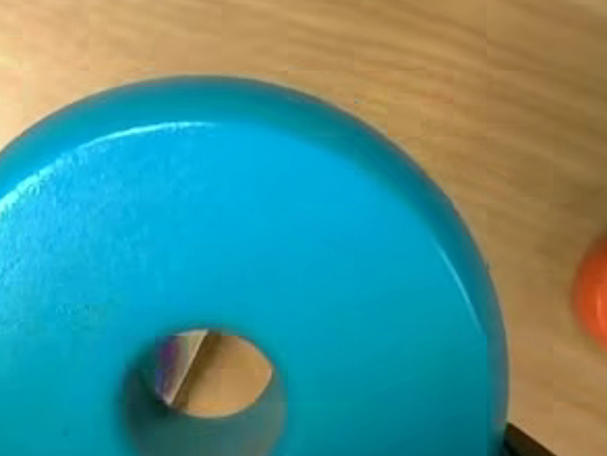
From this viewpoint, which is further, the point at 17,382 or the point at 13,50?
the point at 13,50

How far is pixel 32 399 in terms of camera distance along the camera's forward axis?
7.3cm

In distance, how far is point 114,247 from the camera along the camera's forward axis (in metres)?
0.07

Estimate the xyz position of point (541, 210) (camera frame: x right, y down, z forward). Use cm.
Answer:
(8.8, -0.7, 31.3)

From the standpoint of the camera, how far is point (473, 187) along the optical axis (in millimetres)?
310

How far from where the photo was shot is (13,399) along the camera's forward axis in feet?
0.24

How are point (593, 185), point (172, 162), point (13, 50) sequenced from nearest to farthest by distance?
point (172, 162)
point (13, 50)
point (593, 185)

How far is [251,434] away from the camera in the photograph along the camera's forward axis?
0.290 ft

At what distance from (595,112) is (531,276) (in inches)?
2.58

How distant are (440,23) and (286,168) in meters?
0.25

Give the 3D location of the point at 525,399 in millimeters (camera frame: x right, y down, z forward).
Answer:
(83, 65, 323)

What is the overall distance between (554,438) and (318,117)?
28.5 centimetres

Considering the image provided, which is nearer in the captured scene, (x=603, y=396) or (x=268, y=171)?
(x=268, y=171)

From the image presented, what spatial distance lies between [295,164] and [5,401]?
3.5cm

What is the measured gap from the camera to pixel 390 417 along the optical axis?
3.00 inches

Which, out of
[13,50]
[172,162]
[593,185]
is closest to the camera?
[172,162]

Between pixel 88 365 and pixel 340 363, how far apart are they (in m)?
0.02

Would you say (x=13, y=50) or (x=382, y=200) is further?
(x=13, y=50)

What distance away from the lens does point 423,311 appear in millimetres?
74

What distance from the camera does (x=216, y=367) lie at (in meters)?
0.31

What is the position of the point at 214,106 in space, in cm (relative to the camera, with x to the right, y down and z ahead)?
(-0.8, -1.1, 7.0)

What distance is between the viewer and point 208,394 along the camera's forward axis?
313mm
